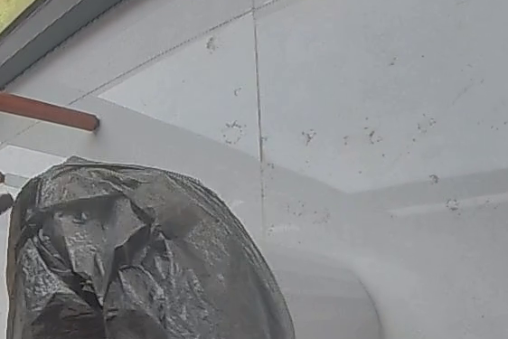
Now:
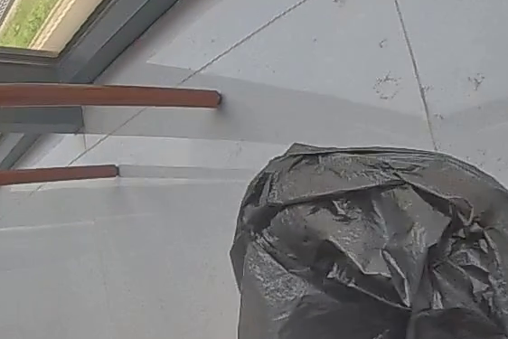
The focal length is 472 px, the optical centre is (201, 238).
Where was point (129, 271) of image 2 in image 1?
out of view
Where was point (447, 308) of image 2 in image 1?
[128, 310]
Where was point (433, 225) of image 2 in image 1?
[129, 231]
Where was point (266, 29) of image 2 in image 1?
[147, 64]
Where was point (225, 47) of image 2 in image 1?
[113, 75]
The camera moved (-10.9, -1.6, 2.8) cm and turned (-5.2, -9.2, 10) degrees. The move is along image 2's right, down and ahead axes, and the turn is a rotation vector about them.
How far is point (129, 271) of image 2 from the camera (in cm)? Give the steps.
Same point in image 1: out of view, so can't triangulate
Depth ≈ 94.8 cm
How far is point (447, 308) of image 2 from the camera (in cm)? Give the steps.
Same point in image 1: (128, 310)
Lens distortion: too large to triangulate
Depth ≈ 20.7 cm
